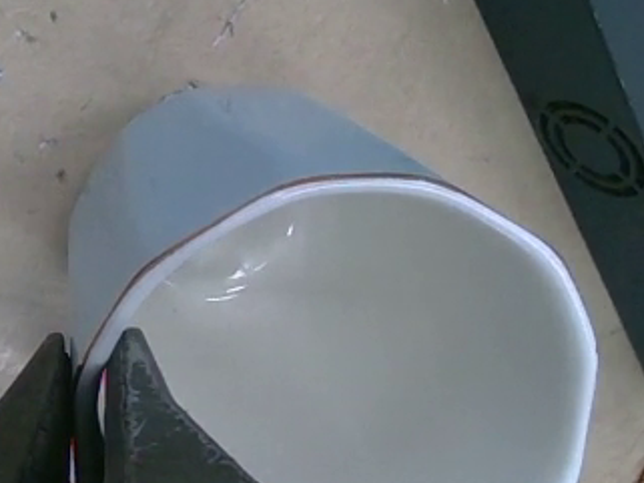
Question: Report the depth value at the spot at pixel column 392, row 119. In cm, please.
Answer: 26.7 centimeters

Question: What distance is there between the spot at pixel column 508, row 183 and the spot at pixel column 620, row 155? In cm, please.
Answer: 3.8 centimeters

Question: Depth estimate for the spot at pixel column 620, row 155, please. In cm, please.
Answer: 27.4 centimeters

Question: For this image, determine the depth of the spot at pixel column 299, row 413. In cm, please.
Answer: 19.3 centimeters

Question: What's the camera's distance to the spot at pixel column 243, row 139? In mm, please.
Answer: 158 millimeters

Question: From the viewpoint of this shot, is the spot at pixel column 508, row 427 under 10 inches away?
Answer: yes

